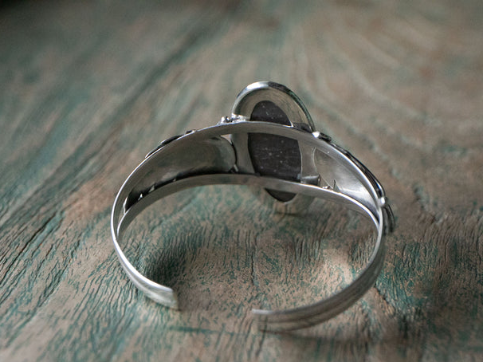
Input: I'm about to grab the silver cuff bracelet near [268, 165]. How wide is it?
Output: It measures about 5.9 centimetres.
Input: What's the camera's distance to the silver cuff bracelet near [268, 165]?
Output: Looks like 20.9 centimetres.
